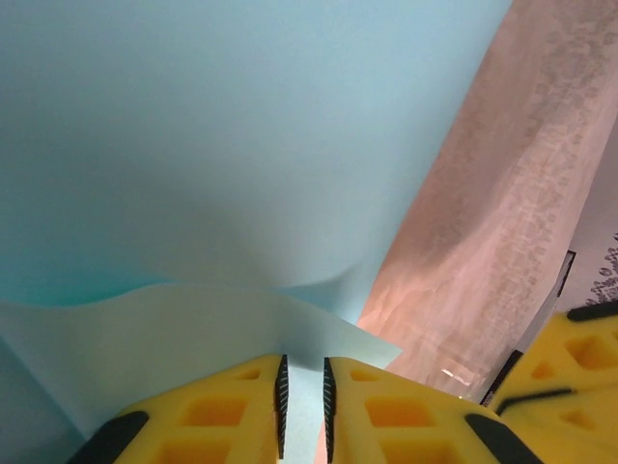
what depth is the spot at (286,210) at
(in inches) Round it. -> ~3 in.
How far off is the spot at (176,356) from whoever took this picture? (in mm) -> ~68 mm.
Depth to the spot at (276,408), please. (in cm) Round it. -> ~8 cm.
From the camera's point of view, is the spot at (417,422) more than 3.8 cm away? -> Yep.
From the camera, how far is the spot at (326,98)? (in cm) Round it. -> ~7 cm.
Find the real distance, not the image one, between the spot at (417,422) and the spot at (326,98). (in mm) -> ~63 mm.
